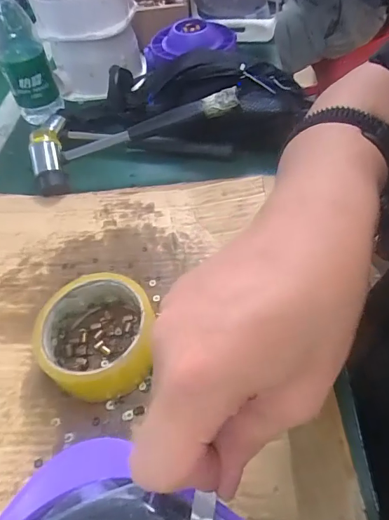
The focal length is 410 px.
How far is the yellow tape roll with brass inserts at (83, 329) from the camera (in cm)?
33.1
